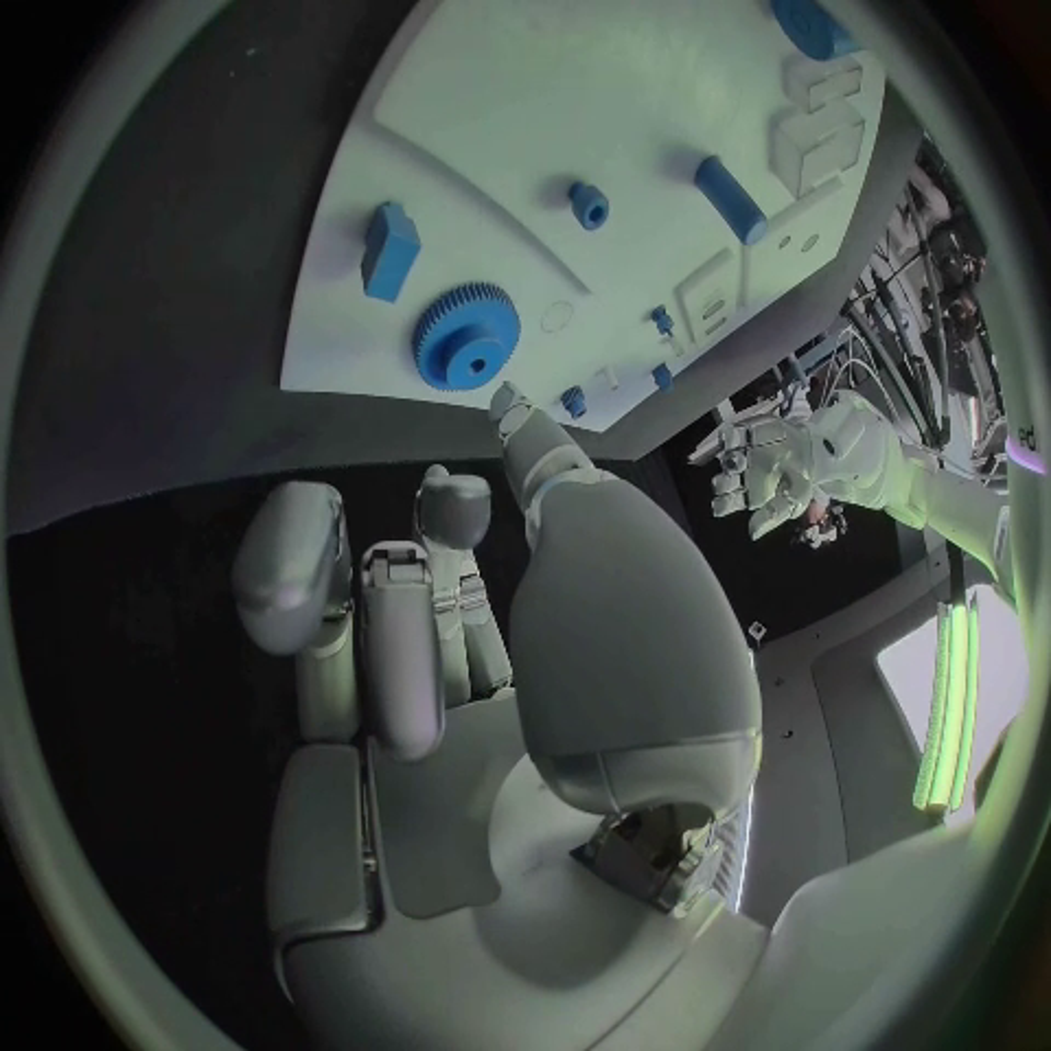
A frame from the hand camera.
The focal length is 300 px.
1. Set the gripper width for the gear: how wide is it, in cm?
5.6
